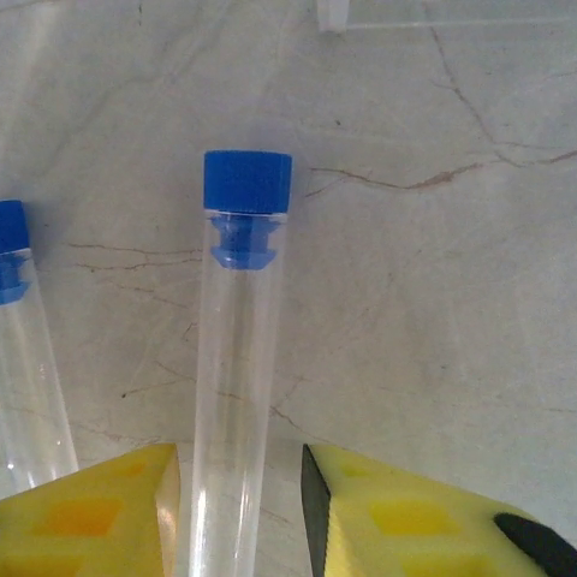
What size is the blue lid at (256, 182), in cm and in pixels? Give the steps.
Actual span ≈ 1.5 cm
Opposite edges: (205, 181), (290, 183)
Span in pixels = sqrt((290 - 205)^2 + (183 - 181)^2) = 85 px
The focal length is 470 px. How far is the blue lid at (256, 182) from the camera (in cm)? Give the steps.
Depth = focal length * actual span / span in pixels = 470 * 1.5 / 85 = 8.3 cm
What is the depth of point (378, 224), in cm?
8.9
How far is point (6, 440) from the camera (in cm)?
11.6
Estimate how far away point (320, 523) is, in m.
0.076
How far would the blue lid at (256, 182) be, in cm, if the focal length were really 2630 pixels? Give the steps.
Depth = focal length * actual span / span in pixels = 2630 * 1.5 / 85 = 46.4 cm
